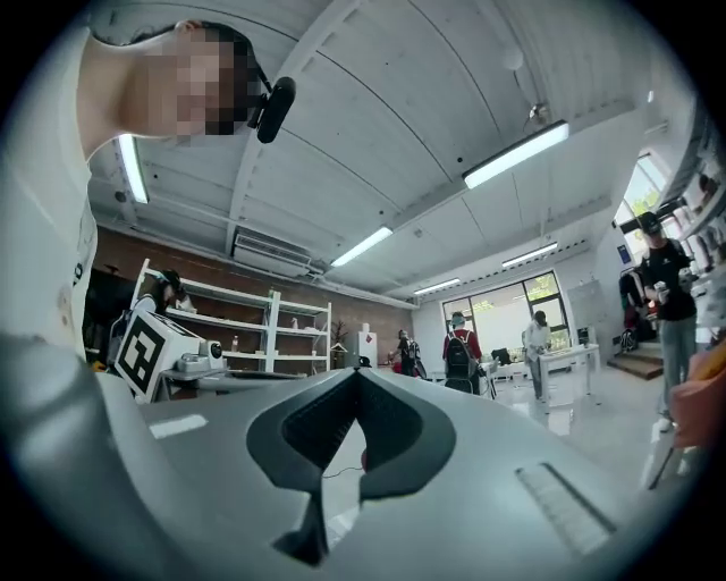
Along the camera's viewing axis, pixel (289, 221) is 234 cm out.
The z-distance from the camera to pixel (231, 343) is 240 cm.
The picture puts pixel (261, 288) at a depth of 306 cm.
Pixel (423, 246) appears at a camera distance of 304 cm.
